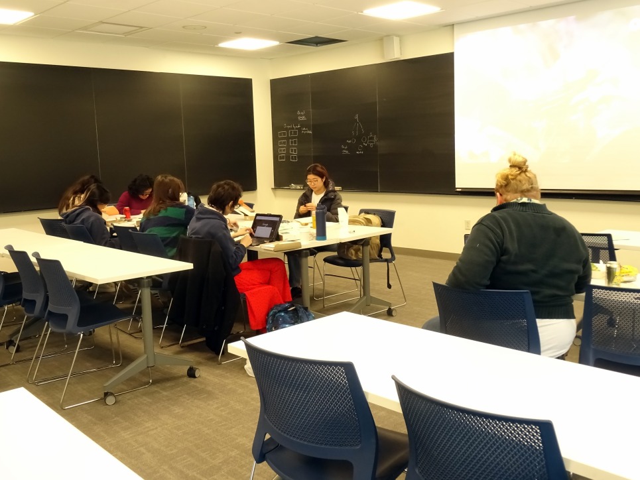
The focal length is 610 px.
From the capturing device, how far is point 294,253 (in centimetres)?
527

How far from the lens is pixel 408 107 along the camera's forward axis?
7.67 meters

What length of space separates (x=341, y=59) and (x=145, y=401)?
6076mm

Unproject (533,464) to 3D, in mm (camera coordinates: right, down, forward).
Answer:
(453, 476, 1288)

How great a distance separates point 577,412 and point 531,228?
3.88 ft

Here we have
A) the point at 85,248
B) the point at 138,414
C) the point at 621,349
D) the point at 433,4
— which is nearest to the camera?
the point at 621,349

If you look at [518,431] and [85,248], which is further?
[85,248]

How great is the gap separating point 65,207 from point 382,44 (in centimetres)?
449

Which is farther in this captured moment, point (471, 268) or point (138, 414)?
point (138, 414)

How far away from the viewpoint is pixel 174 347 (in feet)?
15.1

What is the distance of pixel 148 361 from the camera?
150 inches

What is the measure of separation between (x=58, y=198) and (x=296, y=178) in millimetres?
3462

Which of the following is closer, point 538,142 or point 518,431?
point 518,431

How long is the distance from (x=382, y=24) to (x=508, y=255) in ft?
16.7

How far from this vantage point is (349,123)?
8406 millimetres

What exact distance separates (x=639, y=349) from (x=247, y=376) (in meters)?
2.35

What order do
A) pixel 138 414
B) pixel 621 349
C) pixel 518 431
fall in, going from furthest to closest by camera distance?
pixel 138 414 > pixel 621 349 > pixel 518 431

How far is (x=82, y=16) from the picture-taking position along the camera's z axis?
240 inches

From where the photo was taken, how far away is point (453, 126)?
286 inches

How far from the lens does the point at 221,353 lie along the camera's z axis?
4.32 meters

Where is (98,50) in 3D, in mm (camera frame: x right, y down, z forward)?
(-2752, -2361, 7543)

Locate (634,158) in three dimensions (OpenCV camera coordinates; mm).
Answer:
(3018, -786, 5828)

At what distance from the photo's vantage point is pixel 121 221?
6148 mm
